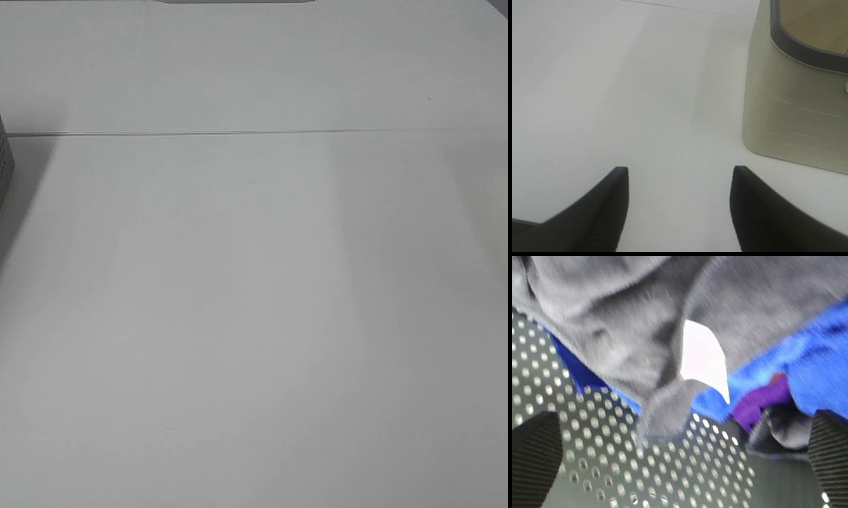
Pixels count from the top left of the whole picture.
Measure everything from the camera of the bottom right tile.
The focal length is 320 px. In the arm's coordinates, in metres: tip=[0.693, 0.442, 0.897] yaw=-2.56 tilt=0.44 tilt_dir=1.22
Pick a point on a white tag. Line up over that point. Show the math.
White tag: pixel (702, 357)
Where the gripper would land: (732, 332)
Error right in the image ≈ -0.011 m
Error up in the image ≈ -0.006 m
Image right, in the arm's axes = (cos(yaw), sin(yaw)) = (cos(-2.56), sin(-2.56)) = (-0.836, -0.549)
Image up, in the arm's axes = (-sin(yaw), cos(yaw)) = (0.549, -0.836)
Move = error right × image right + error up × image up = -0.011 × (-0.836, -0.549) + (-0.006) × (0.549, -0.836) = (0.006, 0.011) m
New position = tip + move = (0.693, 0.442) + (0.006, 0.011) = (0.699, 0.453) m
Length of the move = √(0.006² + 0.011²) = 0.013 m
Lined up before the move (within 0.02 m)? 0.013 < 0.02, so yes
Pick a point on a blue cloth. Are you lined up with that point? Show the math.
Blue cloth: pixel (821, 371)
Where the gripper would land: (732, 332)
Error right in the image ≈ 0.055 m
Error up in the image ≈ -0.029 m
Image right, in the arm's axes = (cos(yaw), sin(yaw)) = (cos(-2.56), sin(-2.56)) = (-0.836, -0.549)
Image up, in the arm's axes = (-sin(yaw), cos(yaw)) = (0.549, -0.836)
Move = error right × image right + error up × image up = 0.055 × (-0.836, -0.549) + (-0.029) × (0.549, -0.836) = (-0.062, -0.006) m
New position = tip + move = (0.693, 0.442) + (-0.062, -0.006) = (0.631, 0.436) m
Length of the move = √((-0.062)² + (-0.006)²) = 0.062 m
Lined up (within 0.02 m)? 0.062 ≥ 0.02, so no
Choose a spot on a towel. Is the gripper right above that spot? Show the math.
Towel: pixel (611, 306)
Where the gripper would land: (732, 332)
Error right in the image ≈ -0.069 m
Error up in the image ≈ 0.010 m
Image right, in the arm's axes = (cos(yaw), sin(yaw)) = (cos(-2.56), sin(-2.56)) = (-0.836, -0.549)
Image up, in the arm's axes = (-sin(yaw), cos(yaw)) = (0.549, -0.836)
Move = error right × image right + error up × image up = -0.069 × (-0.836, -0.549) + 0.010 × (0.549, -0.836) = (0.063, 0.030) m
New position = tip + move = (0.693, 0.442) + (0.063, 0.030) = (0.756, 0.472) m
Length of the move = √(0.063² + 0.030²) = 0.070 m
Lined up (within 0.02 m)? 0.070 ≥ 0.02, so no
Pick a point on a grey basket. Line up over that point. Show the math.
Grey basket: pixel (611, 461)
Where the gripper would land: (732, 332)
Error right in the image ≈ -0.074 m
Error up in the image ≈ -0.115 m
Image right, in the arm's axes = (cos(yaw), sin(yaw)) = (cos(-2.56), sin(-2.56)) = (-0.836, -0.549)
Image up, in the arm's axes = (-sin(yaw), cos(yaw)) = (0.549, -0.836)
Move = error right × image right + error up × image up = -0.074 × (-0.836, -0.549) + (-0.115) × (0.549, -0.836) = (-0.001, 0.137) m
New position = tip + move = (0.693, 0.442) + (-0.001, 0.137) = (0.692, 0.579) m
Length of the move = √((-0.001)² + 0.137²) = 0.137 m
Lined up before the move (within 0.02 m)? 0.137 ≥ 0.02, so no
